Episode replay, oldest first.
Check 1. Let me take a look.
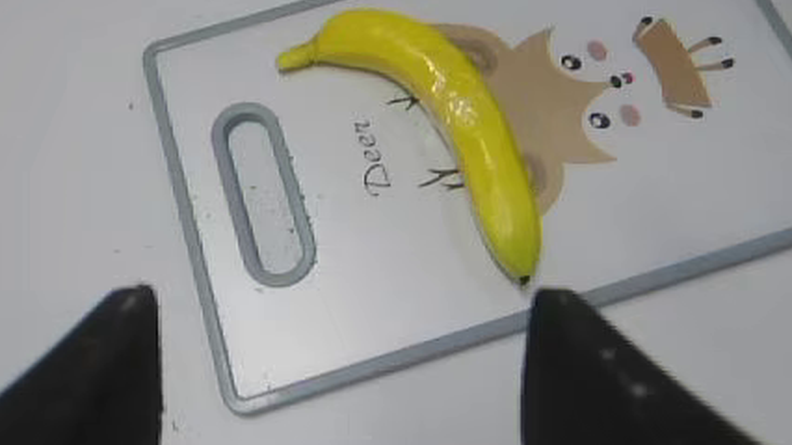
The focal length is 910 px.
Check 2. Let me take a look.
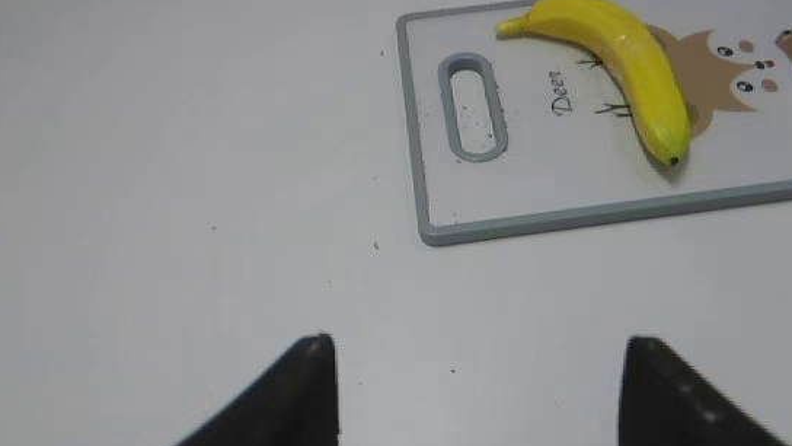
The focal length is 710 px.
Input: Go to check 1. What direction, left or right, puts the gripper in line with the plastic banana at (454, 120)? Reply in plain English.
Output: My answer: right.
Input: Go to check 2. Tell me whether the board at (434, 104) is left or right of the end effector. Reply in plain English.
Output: From what I can see, left.
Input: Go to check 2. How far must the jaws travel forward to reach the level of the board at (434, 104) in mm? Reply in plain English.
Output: Close to 406 millimeters.
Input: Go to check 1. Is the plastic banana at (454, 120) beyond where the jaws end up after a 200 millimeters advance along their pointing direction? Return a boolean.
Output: true
